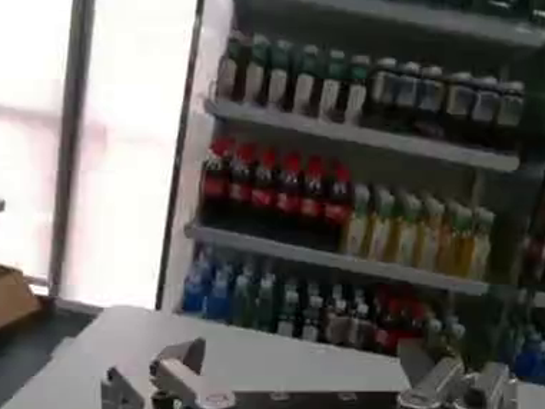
(1) Find out if point [90, 27] is farther than 0.95 meters from the camera
Write 1 for yes and 0 for no.
Solution: 1
(2) What distance separates point [471, 209] from the camera in meters?
Solution: Maybe 1.36 meters.
(3) Looking at this photo, what's the depth of point [369, 80] in meters?
Solution: Point [369, 80] sits about 1.35 meters away.
(4) What depth does the camera see point [268, 386] at in meters?
Solution: That's 0.48 meters.
(5) In terms of distance to the camera, which is greater: point [462, 55] or point [46, 285]?
Solution: My answer is point [46, 285].
(6) If you stretched a string from point [462, 55] straight to point [90, 27], how long would it be in meters?
Solution: That's roughly 1.42 meters.
(7) Need depth of point [316, 279] from the camera. I need it in meters.
Solution: Point [316, 279] sits about 1.57 meters away.
(8) Distance from point [369, 80] to point [316, 279] in meters?
Solution: My estimate is 0.65 meters.
